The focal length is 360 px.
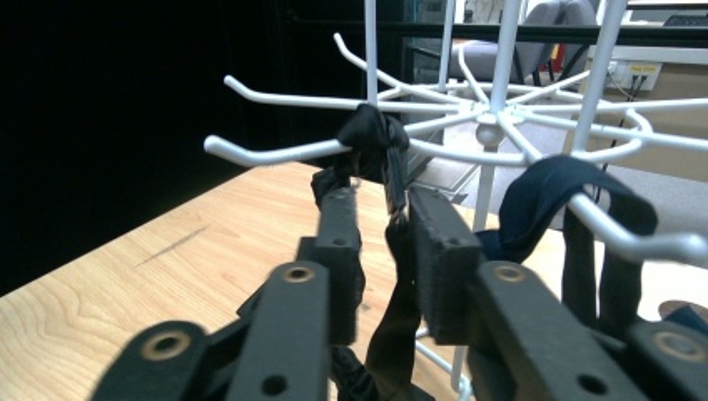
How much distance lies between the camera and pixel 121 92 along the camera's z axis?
95.9cm

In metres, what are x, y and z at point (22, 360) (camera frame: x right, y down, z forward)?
(-0.265, 0.128, 0.289)

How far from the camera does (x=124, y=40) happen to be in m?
0.936

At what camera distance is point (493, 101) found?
13.9cm

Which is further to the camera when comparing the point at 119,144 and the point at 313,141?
the point at 313,141

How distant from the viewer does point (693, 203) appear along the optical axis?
1.644m

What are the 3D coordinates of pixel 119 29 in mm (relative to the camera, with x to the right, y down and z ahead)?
(-598, -437, 920)

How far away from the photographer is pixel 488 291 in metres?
0.066

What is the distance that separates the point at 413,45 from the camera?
138.4cm

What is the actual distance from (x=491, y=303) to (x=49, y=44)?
3.589 feet

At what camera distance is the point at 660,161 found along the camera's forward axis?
1.183m

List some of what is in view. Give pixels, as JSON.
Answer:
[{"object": "black fabric strap", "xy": [373, 139]}]

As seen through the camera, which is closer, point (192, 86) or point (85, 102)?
point (85, 102)

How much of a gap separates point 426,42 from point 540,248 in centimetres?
125.2

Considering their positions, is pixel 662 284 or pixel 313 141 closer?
pixel 662 284

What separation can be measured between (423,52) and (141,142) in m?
1.046

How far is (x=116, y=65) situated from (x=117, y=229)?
1.492ft

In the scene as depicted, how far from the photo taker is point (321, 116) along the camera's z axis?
140.1 cm
